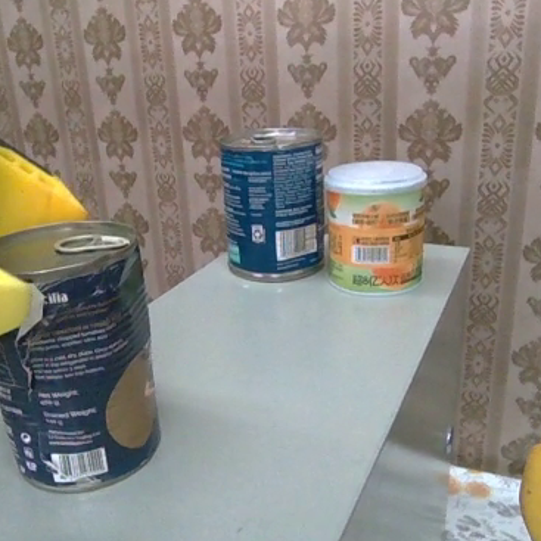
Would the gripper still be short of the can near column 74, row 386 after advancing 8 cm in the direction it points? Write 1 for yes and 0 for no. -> 1
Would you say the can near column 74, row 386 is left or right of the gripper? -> Left.
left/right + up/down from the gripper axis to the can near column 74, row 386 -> Left 6.5 cm / down 8.0 cm.
